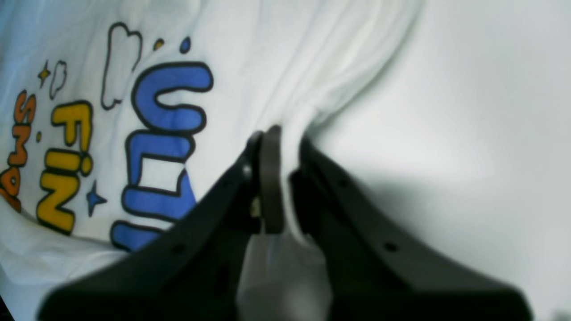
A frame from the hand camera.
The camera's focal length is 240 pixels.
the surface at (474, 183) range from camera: 11.7 centimetres
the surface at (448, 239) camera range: 10.9 centimetres
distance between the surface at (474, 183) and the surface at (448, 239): 3.1 centimetres
